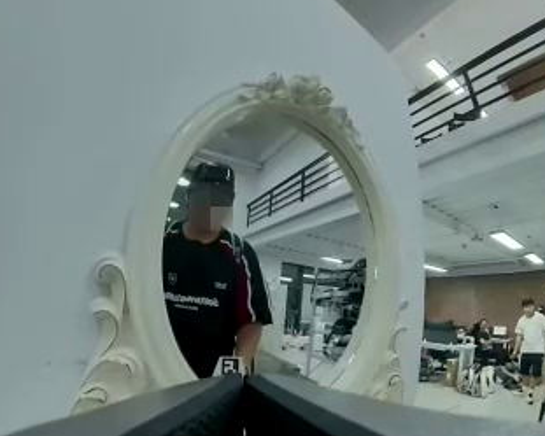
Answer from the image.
The spot at pixel [398, 189] is at a depth of 709 millimeters.
In camera coordinates, the spot at pixel [379, 186] has a depth of 591 millimeters.
As the crow flies, the spot at pixel [452, 272] to the spot at pixel [163, 317] is 7576 millimeters.
The spot at pixel [155, 366] is at a depth of 296 millimeters.
From the lens, the spot at pixel [163, 317] is about 321 millimeters away.
